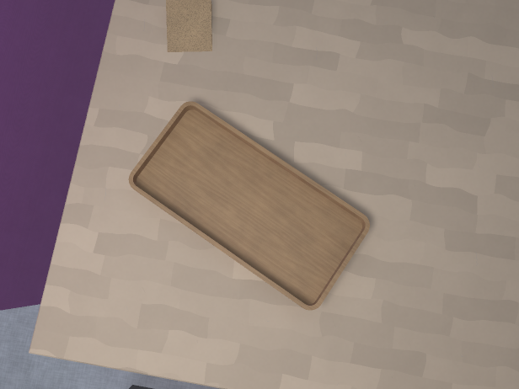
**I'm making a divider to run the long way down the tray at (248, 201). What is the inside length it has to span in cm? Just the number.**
32.2

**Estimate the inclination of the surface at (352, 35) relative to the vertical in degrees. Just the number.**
90

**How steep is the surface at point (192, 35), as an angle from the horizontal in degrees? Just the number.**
13

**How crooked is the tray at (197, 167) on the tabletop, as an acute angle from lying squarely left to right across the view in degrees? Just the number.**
34

